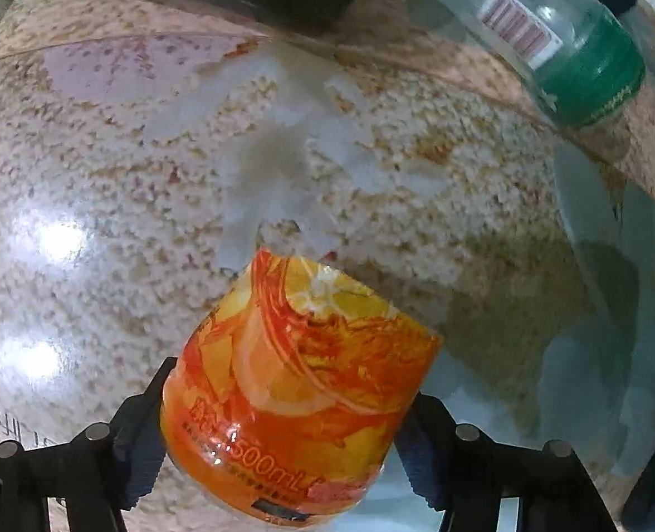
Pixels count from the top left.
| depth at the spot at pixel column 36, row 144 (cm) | 11.4 |
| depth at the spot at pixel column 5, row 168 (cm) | 11.2 |
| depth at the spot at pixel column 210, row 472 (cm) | 5.9 |
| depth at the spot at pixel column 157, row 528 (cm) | 11.6 |
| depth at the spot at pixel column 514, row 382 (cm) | 13.1 |
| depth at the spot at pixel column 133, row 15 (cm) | 11.8 |
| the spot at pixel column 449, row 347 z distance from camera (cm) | 12.9 |
